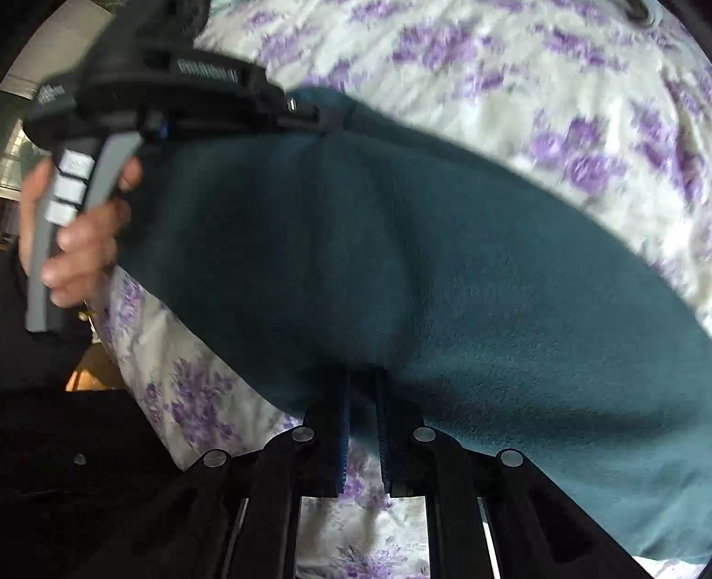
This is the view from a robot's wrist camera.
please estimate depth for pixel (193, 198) It's 6.2 in away.
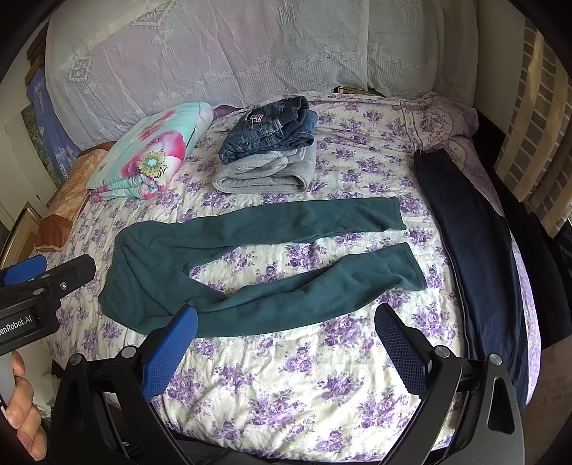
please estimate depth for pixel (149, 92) It's 23.9 in away.
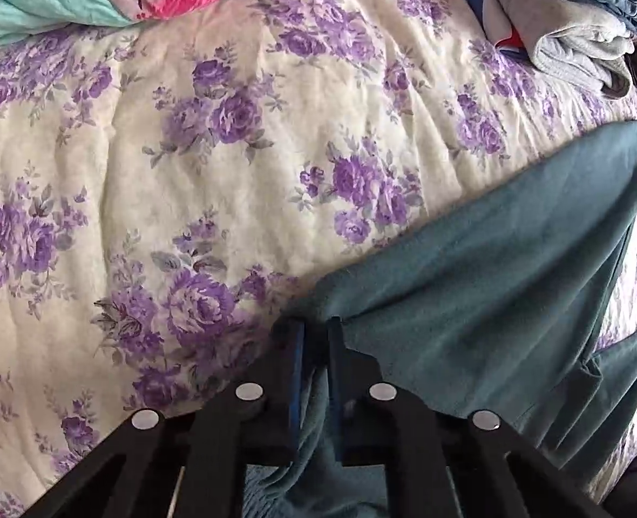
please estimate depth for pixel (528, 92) It's 7.9 in away.
